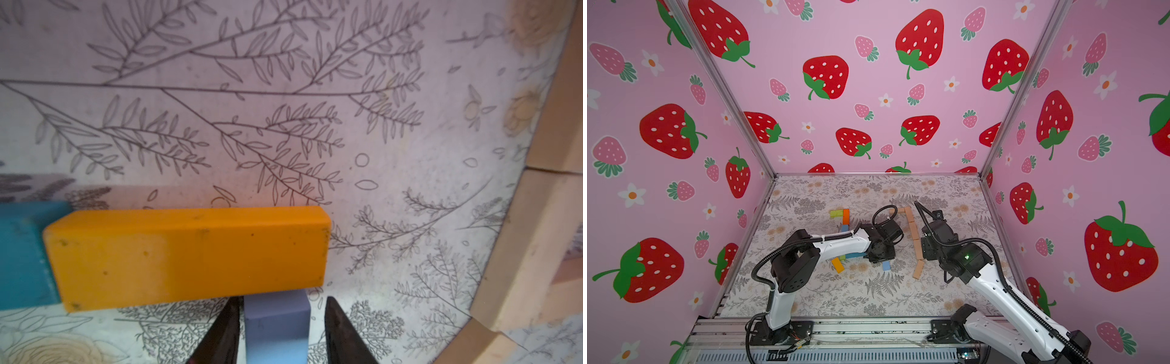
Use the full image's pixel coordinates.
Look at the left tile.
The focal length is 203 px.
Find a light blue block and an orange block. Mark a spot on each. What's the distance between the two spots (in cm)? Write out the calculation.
Light blue block: pixel (275, 328), depth ≈ 7.7 cm
Orange block: pixel (189, 255), depth ≈ 6.8 cm
Offset in the image plane ≈ 4.0 cm
Depth offset = 7.7 - 6.8 = 0.9 cm
Total distance = √(offset in the image plane² + depth offset²) = √(4.0² + 0.9²) = 4.1 cm
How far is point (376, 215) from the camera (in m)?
0.094
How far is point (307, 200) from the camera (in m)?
0.085
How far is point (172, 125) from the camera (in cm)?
6.7
